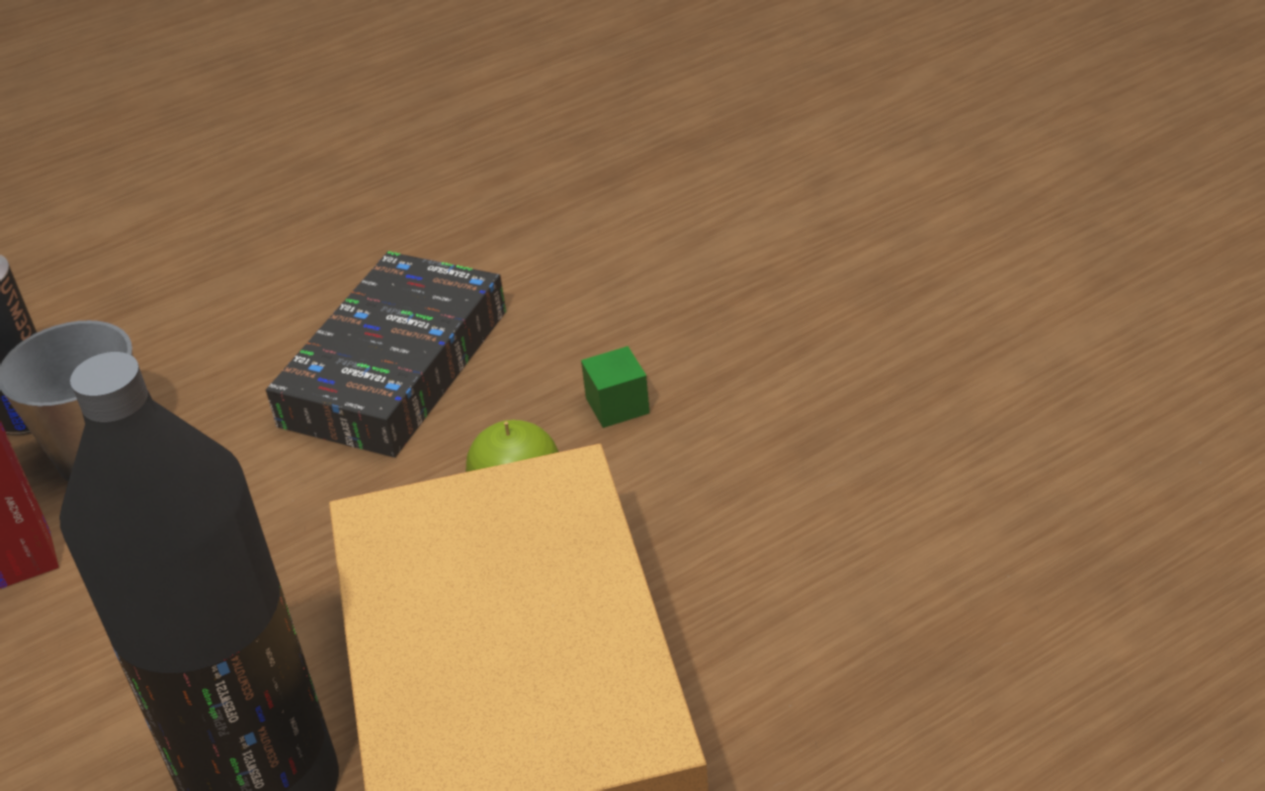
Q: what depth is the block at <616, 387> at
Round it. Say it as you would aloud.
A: forty-three inches
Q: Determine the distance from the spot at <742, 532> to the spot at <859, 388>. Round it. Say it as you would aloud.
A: six inches
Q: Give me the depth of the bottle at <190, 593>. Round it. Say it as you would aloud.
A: twenty-nine inches
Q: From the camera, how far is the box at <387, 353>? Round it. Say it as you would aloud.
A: forty-five inches
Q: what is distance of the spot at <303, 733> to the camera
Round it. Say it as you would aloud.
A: thirty-three inches
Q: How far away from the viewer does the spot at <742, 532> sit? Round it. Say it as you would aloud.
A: forty inches
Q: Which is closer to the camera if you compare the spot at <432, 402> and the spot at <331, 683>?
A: the spot at <331, 683>
